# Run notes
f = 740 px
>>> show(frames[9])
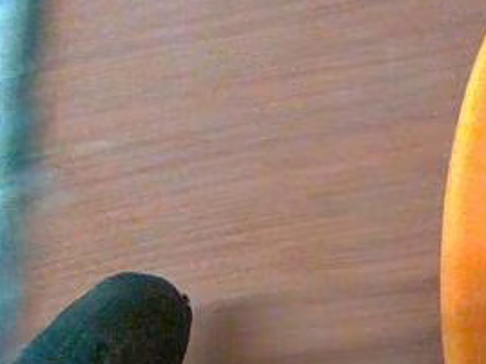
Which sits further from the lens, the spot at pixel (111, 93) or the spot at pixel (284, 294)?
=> The spot at pixel (111, 93)
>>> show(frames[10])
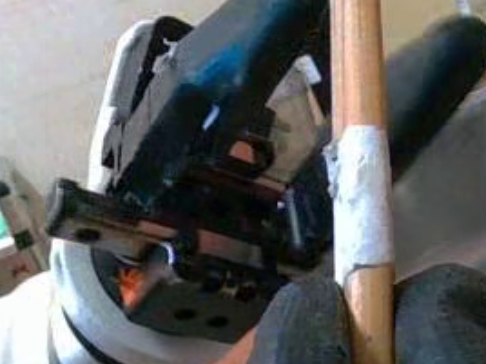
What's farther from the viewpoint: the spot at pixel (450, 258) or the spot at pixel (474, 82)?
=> The spot at pixel (450, 258)
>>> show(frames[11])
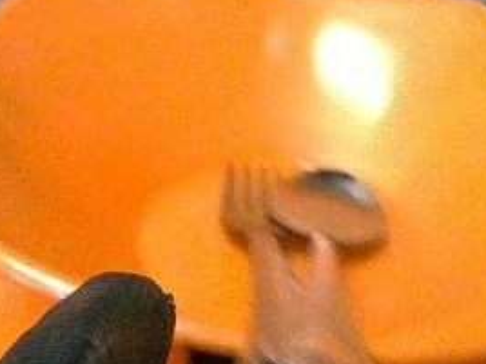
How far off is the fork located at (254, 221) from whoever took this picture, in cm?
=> About 23.6 cm
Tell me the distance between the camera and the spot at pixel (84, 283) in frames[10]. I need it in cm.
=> About 21.3 cm
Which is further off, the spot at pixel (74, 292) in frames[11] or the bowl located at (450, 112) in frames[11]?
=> The bowl located at (450, 112) in frames[11]
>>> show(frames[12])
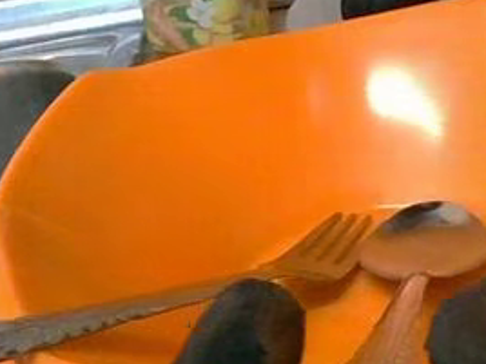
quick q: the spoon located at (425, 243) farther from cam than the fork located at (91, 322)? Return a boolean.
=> True
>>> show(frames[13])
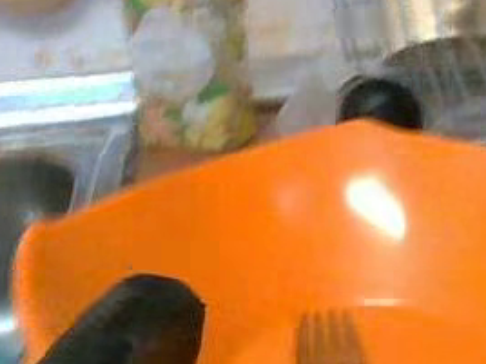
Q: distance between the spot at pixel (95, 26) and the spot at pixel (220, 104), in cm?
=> About 17.4 cm
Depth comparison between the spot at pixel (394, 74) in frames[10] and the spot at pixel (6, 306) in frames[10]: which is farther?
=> The spot at pixel (6, 306) in frames[10]
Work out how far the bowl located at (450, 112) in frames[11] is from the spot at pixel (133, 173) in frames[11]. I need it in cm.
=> About 11.1 cm
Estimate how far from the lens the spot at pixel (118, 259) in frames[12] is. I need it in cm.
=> About 20.2 cm
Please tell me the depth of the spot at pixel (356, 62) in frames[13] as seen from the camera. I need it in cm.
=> About 58.8 cm
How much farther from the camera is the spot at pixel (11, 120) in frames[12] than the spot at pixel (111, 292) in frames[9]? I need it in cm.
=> 43.4 cm
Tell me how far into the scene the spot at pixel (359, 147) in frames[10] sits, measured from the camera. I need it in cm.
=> About 10.5 cm
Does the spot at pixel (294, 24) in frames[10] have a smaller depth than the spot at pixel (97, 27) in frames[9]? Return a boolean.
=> True
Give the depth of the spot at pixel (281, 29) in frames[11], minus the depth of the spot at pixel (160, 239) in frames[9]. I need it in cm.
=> 13.6 cm
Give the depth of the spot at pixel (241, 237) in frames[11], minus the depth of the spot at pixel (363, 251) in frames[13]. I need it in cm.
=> -5.2 cm
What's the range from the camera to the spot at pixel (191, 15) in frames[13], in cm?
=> About 48.1 cm
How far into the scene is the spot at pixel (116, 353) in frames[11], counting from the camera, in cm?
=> About 8.4 cm
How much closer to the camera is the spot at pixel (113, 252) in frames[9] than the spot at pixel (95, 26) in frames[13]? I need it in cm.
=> 47.5 cm
